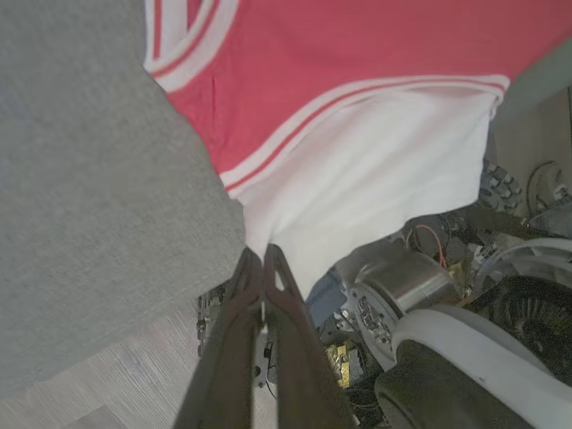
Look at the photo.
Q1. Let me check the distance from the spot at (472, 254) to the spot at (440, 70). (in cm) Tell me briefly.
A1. Estimated: 56.8 cm.

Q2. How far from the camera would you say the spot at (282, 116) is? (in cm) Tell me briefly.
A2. I'd say 17.5 cm.

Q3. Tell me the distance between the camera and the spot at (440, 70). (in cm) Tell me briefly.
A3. 21.2 cm from the camera.

